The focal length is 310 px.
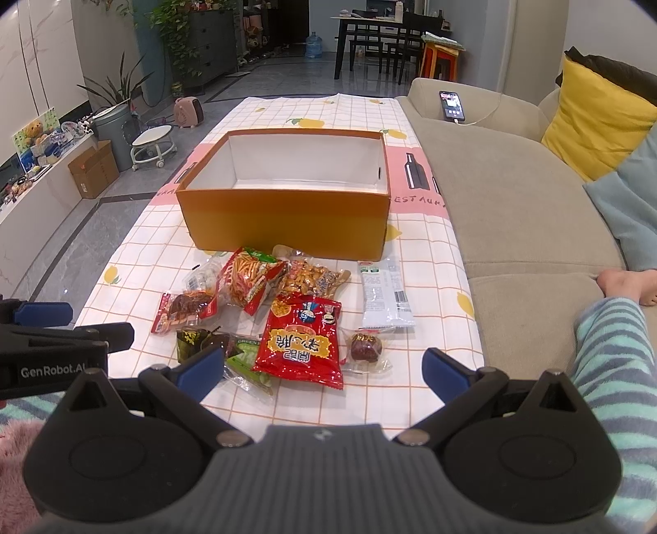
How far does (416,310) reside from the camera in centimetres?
38.6

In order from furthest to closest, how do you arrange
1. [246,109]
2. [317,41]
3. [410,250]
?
[317,41] → [246,109] → [410,250]

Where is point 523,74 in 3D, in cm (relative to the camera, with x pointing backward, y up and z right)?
(-175.2, 171.2, 167.2)

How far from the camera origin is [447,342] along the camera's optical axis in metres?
0.35

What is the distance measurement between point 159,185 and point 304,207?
1344 millimetres

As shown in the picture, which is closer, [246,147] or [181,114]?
[246,147]

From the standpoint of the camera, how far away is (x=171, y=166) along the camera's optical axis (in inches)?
59.31

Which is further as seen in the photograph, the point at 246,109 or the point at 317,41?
the point at 317,41

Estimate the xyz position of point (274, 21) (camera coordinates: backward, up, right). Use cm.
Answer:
(-411.8, 466.1, -91.8)

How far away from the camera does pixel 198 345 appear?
307 millimetres

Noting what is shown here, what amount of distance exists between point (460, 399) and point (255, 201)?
14.14 inches

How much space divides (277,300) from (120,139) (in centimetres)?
177.0

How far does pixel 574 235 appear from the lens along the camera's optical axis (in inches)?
19.29

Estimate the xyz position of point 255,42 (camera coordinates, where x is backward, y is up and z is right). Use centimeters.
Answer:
(-398.2, 396.4, -116.7)

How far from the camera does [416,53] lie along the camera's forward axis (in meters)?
2.58

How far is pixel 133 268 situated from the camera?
439 millimetres

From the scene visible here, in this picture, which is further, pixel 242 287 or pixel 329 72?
pixel 329 72

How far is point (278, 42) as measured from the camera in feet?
14.39

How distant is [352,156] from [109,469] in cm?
56.3

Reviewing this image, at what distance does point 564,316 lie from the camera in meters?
0.37

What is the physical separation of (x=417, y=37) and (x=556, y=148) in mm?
2685

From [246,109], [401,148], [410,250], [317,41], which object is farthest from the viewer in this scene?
[317,41]

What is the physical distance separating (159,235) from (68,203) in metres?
1.45
